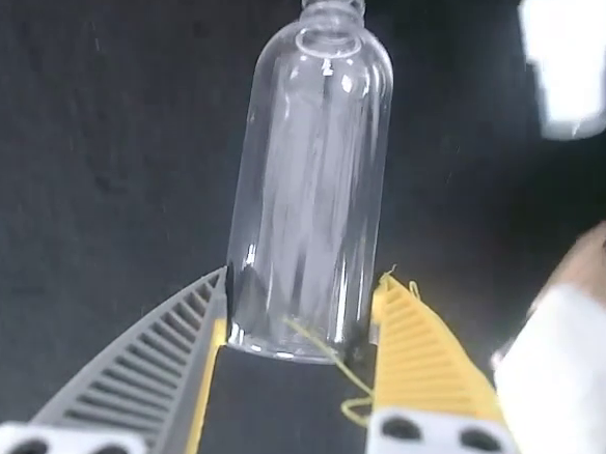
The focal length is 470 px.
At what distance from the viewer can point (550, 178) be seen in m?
0.163

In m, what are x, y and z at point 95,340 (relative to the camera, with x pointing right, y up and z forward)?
(-0.112, -0.062, 0.254)

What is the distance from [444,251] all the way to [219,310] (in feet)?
0.328

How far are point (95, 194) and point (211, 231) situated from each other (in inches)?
2.42

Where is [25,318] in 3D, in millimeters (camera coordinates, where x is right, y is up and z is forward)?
(-158, -52, 265)

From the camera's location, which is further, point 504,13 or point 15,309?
point 15,309

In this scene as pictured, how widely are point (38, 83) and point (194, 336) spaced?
0.170 meters

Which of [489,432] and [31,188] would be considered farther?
[31,188]

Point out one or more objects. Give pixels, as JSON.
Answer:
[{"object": "clear round plastic bottle", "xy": [309, 170]}]

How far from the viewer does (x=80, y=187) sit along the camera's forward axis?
0.729 feet

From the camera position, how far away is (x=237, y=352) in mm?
228

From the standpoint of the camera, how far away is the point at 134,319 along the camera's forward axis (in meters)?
0.240

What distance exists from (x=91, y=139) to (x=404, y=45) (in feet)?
0.464

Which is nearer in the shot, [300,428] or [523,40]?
[523,40]

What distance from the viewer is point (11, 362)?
28.2cm

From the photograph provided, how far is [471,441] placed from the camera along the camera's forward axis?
7.9cm

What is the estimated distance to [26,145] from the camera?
8.84 inches

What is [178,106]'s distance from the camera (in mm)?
192
